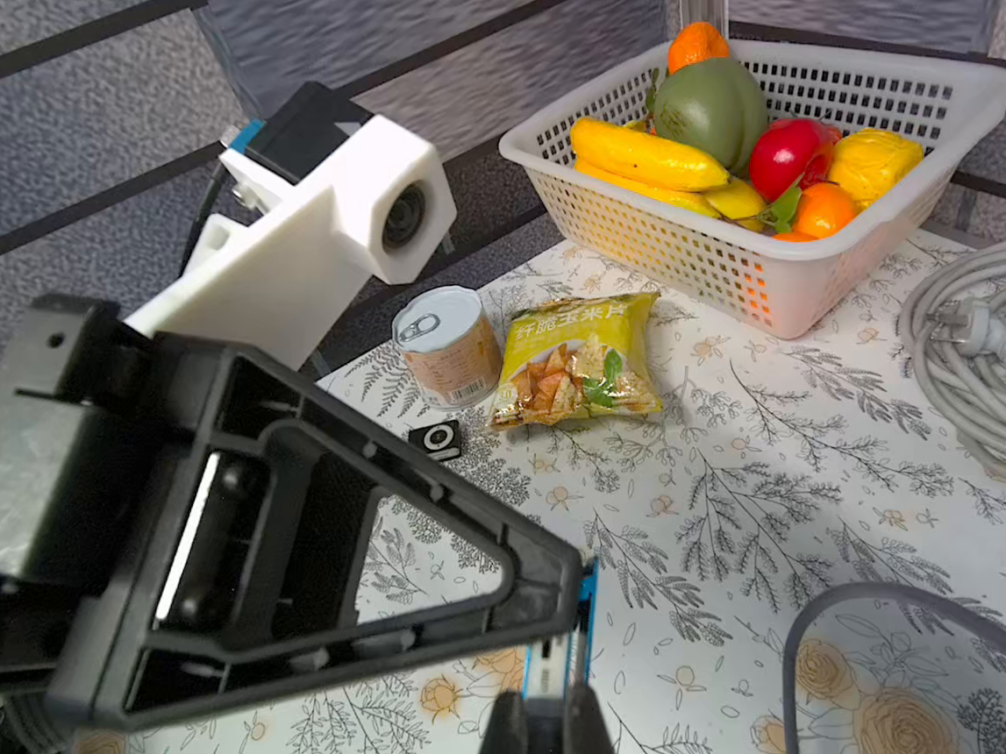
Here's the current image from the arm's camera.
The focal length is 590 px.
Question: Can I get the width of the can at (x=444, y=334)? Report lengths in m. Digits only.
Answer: 0.070

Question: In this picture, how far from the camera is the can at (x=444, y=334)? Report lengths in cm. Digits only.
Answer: 44.8

